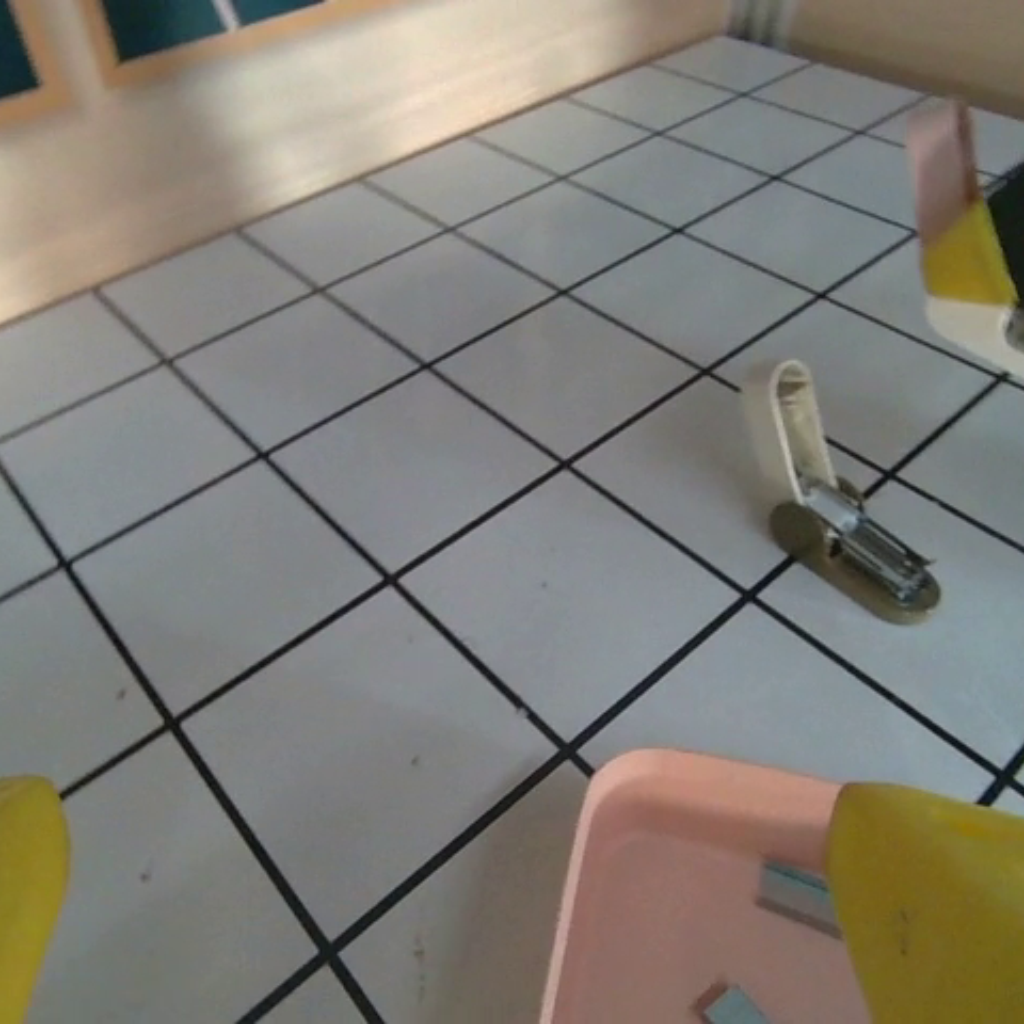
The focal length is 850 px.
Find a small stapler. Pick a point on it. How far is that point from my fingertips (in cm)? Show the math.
Where the fingertips would meet: at (445, 823), depth ≈ 9.4 cm
Small stapler: at (824, 528), depth ≈ 32.2 cm
Forward = object depth − fingertip depth = 32.2 − 9.4 = 22.8 cm
Right of the fingertips ≈ 14.9 cm
Down from the fingertips ≈ -3.0 cm
Distance = √(forward² + right² + down²) = √(22.8² + 14.9² + (-3.0)²) = 27.4 cm
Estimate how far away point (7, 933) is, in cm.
8.3
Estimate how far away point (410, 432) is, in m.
0.405
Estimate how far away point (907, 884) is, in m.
0.079
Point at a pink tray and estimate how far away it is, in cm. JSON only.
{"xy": [662, 922], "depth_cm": 24.7}
